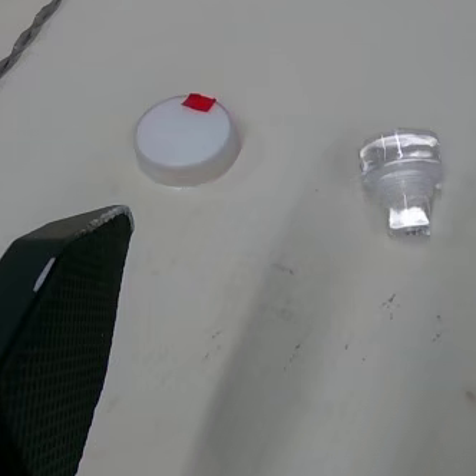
Question: Is the white cap @ <187, 138> small enough across to fit a 0.7 inches opening?
(A) Yes (B) No
Answer: B

